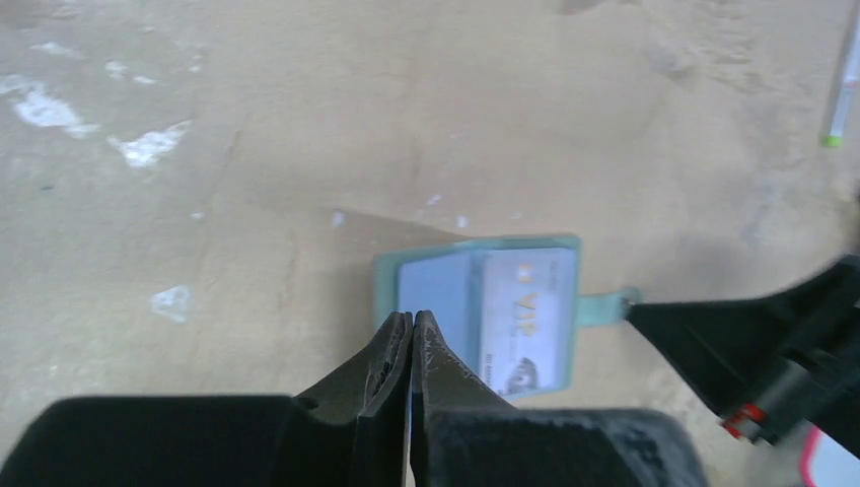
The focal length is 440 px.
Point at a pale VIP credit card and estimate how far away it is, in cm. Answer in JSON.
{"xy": [526, 306], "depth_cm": 26.7}
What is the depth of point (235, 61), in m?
0.196
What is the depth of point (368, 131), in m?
0.223
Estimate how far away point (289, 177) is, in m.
0.211
